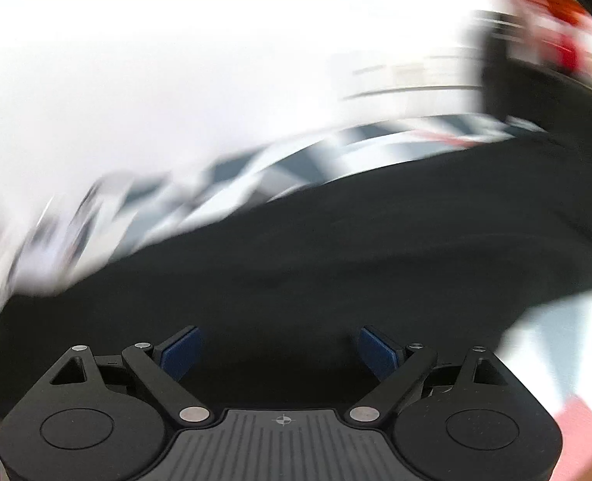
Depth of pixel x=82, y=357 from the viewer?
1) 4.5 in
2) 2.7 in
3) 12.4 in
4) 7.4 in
2)
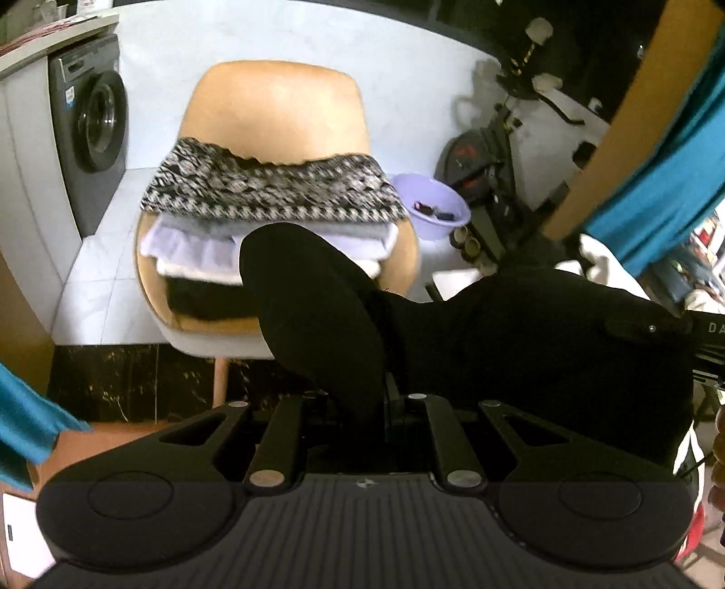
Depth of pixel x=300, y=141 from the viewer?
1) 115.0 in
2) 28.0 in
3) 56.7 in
2)
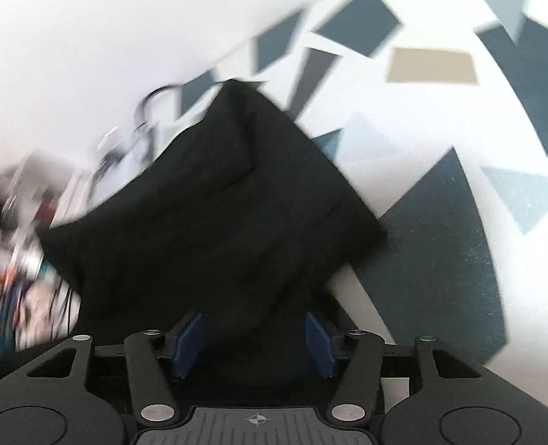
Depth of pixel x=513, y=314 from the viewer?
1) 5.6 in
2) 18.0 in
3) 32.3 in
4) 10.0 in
1)
